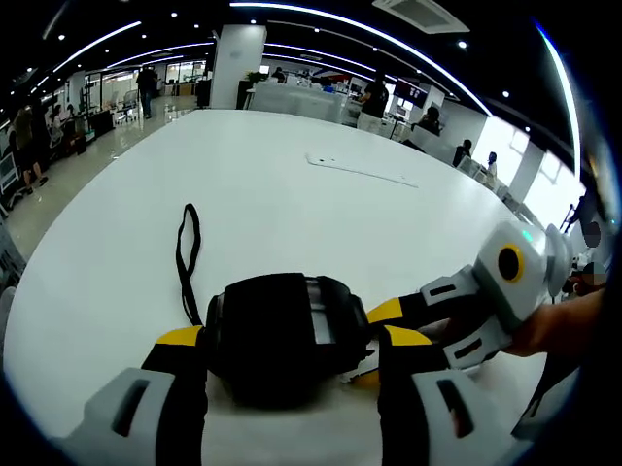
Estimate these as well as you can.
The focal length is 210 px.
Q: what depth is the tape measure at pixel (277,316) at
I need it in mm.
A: Around 72 mm.
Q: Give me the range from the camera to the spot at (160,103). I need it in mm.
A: Around 3711 mm.
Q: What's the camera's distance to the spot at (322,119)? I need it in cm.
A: Around 89.0 cm.
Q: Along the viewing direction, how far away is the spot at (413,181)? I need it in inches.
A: Around 19.5 in.
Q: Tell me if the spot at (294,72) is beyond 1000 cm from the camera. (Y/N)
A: N.
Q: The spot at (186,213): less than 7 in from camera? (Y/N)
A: N.
